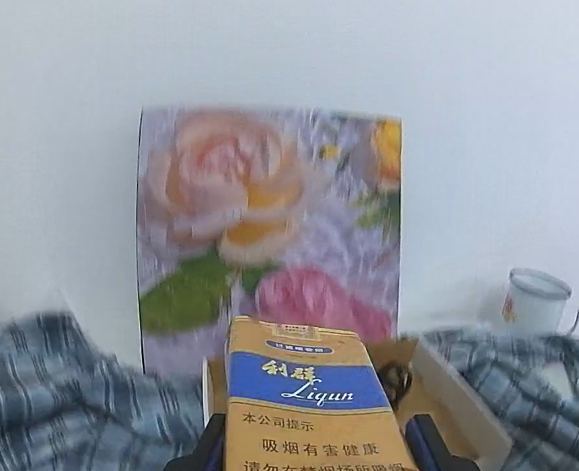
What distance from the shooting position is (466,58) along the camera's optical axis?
501 millimetres

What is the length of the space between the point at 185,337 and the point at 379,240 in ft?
0.798

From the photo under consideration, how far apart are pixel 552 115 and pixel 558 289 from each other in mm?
304

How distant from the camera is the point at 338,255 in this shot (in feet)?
1.442

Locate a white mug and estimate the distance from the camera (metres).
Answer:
(538, 304), 0.483 metres

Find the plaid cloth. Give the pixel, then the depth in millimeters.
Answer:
[62,439], 280 millimeters

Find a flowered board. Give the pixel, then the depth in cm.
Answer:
(270, 232), 42.7 cm

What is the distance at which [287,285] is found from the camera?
0.429 meters

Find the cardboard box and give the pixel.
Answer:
(457, 400)

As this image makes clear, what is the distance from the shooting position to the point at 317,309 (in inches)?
17.11

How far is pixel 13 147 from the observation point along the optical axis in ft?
1.292

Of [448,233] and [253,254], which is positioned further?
[448,233]

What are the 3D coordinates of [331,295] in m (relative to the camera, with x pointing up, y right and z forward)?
(-0.067, 0.047, 0.438)

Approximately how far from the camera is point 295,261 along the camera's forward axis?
431 mm

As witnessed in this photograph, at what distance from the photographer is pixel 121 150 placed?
1.417 feet

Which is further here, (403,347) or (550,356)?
(550,356)

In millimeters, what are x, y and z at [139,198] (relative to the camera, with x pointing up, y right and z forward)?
(45, -160, 406)

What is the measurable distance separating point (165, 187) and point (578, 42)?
742mm

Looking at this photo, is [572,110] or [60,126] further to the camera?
[572,110]

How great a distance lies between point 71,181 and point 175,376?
0.861 feet

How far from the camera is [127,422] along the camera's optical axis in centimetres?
30.3
